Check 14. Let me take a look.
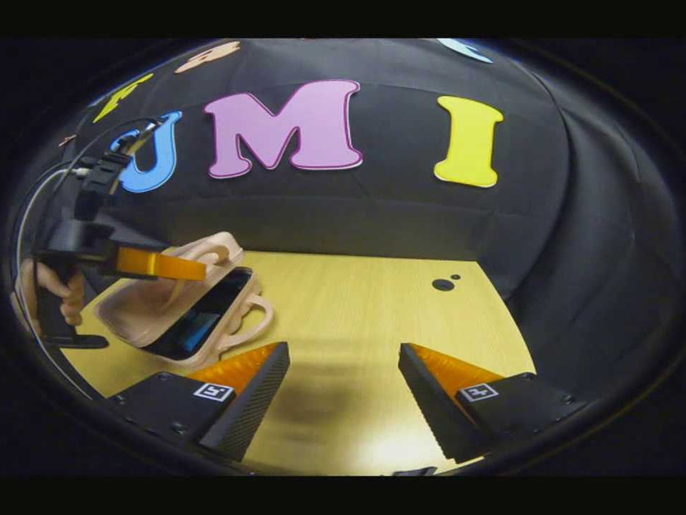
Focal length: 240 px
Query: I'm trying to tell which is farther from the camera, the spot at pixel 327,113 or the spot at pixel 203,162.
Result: The spot at pixel 203,162.
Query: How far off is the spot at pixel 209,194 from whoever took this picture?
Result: 0.523m.
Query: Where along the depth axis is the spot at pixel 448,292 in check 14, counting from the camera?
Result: 0.491m.
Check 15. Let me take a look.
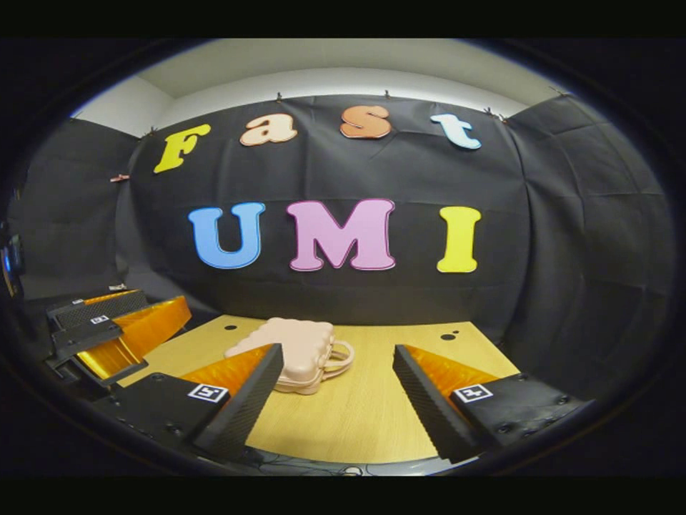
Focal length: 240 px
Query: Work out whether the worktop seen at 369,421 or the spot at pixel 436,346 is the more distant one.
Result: The spot at pixel 436,346.
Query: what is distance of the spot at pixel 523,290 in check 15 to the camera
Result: 0.761m.
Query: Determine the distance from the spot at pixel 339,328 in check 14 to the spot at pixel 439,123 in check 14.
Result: 0.530m.
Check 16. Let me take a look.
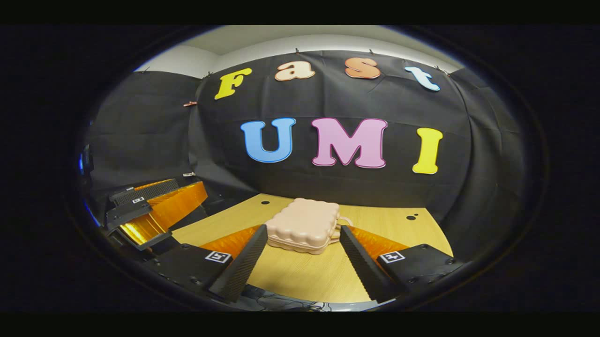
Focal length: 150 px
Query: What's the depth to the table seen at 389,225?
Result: 0.591m.
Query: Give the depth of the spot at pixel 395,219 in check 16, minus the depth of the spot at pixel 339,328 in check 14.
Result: 0.228m.
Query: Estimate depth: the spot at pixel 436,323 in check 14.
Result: 0.404m.
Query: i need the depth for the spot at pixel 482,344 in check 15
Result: 0.628m.
